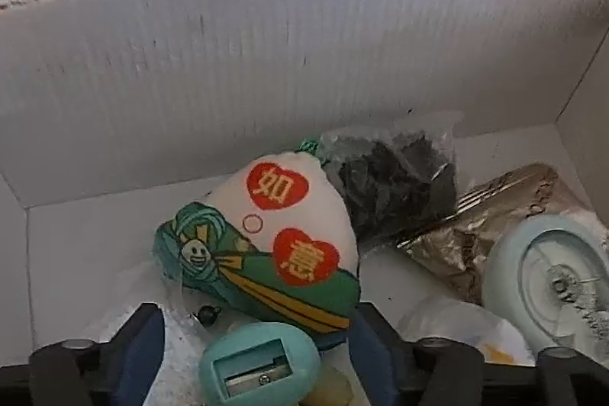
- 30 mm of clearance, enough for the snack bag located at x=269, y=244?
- No.
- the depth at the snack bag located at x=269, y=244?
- 198 mm.
